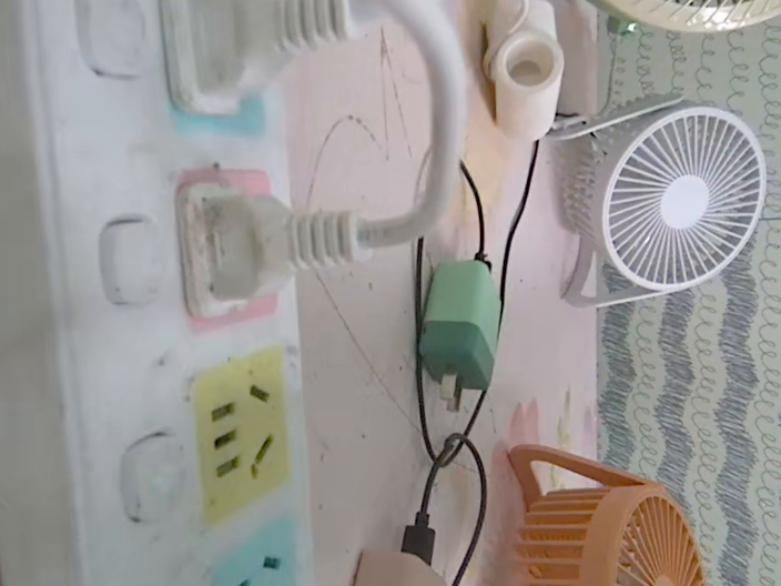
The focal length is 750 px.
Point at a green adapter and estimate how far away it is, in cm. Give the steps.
Position in the image: (459, 333)
Edges: (450, 404), (467, 259)
Size in the image = √((467 − 450)² + (404 − 259)²) = 146 px
Actual size ≈ 6.4 cm
Distance = focal length × actual size ÷ size in the image = 750 × 6.4 ÷ 146 = 32.9 cm
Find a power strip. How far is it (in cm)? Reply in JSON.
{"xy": [141, 402], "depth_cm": 15.5}
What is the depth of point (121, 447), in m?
0.150
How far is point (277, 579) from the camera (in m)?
0.197
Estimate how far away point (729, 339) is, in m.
0.744
